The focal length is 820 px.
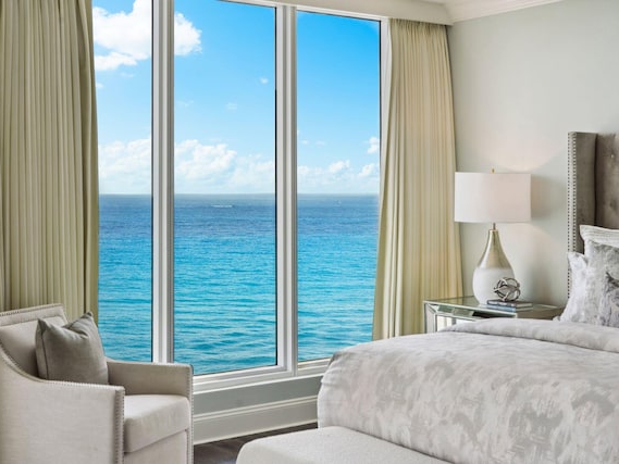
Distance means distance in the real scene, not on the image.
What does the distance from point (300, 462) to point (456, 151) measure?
3232 millimetres

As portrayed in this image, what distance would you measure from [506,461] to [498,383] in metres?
0.29

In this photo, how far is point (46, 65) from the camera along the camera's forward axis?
409 cm

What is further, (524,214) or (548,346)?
(524,214)

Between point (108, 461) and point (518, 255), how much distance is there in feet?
9.94

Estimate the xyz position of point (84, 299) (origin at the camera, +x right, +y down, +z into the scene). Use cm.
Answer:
(-116, 35, 428)

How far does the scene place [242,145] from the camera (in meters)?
11.2

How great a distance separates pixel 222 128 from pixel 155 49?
663cm

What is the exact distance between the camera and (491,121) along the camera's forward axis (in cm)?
548

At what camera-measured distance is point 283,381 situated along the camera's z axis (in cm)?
517

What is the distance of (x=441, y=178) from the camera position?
566cm

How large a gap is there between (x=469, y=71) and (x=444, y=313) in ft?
5.55

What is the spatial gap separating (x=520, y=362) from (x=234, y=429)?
7.67 feet

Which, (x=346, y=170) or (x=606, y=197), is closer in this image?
(x=606, y=197)

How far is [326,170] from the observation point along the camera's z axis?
1059 centimetres

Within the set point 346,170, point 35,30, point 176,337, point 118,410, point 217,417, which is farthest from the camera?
point 176,337

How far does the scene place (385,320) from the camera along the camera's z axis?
547 cm

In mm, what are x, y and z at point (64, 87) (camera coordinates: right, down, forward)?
(-1229, -726, 4163)

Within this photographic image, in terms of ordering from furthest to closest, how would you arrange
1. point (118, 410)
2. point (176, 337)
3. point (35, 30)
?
point (176, 337) → point (35, 30) → point (118, 410)

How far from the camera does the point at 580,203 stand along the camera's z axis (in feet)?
15.5

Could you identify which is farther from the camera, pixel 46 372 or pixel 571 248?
pixel 571 248

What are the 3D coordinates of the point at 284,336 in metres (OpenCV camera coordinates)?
(-0.16, 0.66, 5.25)

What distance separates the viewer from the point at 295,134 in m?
5.19
